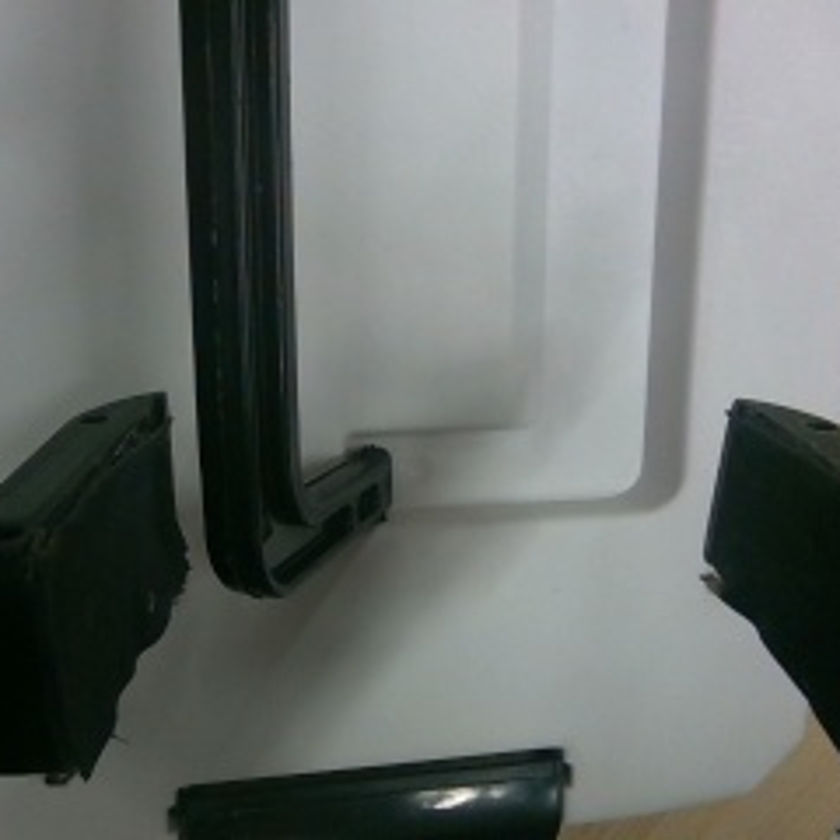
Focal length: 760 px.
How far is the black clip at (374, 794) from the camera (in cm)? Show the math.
True span ≈ 7.2 cm
Opposite edges: (176, 794), (565, 794)
Span in the image = 565 - 176 = 389 px
Distance = focal length × true span / span in the image = 760 × 7.2 / 389 = 14.1 cm
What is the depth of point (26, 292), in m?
0.118
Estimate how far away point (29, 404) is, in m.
0.101
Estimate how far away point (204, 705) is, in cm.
13.5
